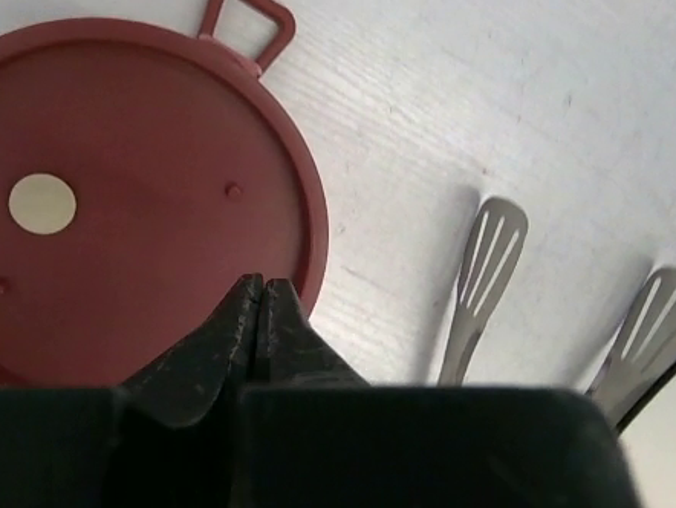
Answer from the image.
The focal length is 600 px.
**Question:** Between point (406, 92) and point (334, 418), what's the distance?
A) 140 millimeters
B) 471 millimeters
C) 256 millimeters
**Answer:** C)

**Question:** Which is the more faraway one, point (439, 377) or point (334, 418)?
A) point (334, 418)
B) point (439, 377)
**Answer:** B)

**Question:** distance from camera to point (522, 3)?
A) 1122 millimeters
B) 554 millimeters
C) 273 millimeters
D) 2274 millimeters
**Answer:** C)

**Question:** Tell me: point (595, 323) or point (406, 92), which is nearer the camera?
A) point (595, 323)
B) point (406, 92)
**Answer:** B)

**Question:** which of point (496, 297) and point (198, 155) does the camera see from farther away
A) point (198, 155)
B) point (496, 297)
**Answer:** B)

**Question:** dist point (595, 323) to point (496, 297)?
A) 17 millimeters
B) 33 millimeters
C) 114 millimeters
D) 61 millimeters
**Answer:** D)

